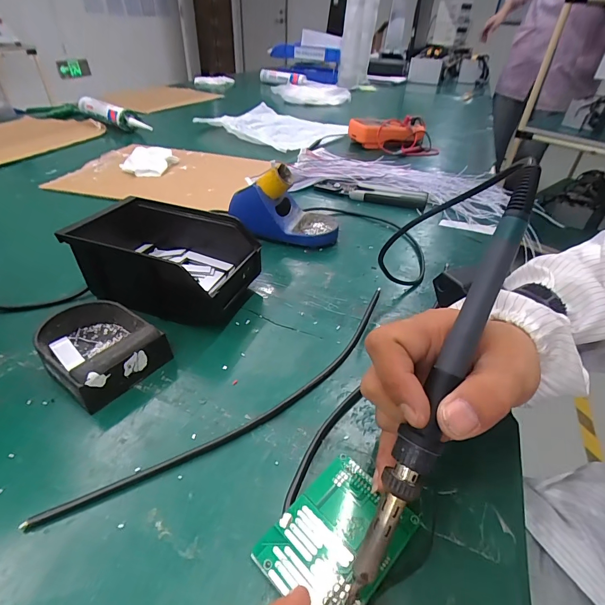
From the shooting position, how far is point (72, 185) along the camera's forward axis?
60.6 centimetres

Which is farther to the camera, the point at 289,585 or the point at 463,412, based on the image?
the point at 289,585

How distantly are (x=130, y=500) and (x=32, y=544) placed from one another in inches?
2.08

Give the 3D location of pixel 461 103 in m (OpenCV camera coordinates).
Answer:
(0.686, -0.855, 1.543)

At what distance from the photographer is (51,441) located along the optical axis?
0.257 m

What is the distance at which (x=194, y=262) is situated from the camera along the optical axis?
404mm

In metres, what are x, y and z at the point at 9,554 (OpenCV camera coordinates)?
(-0.165, 0.142, 0.202)

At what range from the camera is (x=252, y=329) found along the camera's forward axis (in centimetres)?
35.5

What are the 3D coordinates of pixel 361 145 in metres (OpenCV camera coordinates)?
(0.138, -0.367, 0.838)

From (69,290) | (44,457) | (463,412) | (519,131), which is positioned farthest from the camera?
(519,131)

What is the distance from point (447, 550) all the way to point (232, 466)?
14.1 cm

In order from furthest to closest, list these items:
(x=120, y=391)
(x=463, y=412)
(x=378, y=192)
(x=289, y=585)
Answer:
1. (x=378, y=192)
2. (x=120, y=391)
3. (x=289, y=585)
4. (x=463, y=412)

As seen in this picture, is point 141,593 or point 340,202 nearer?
point 141,593

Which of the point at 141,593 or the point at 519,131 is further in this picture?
the point at 519,131

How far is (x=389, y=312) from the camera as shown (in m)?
0.381

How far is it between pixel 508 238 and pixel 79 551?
11.45 inches

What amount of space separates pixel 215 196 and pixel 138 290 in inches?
11.60

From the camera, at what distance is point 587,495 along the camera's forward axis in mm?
347

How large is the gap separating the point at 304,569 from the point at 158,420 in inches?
5.76

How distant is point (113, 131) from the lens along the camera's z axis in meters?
0.850

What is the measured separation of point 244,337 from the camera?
0.346 m

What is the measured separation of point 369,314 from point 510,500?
19.5 centimetres

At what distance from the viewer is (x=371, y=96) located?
5.121 feet
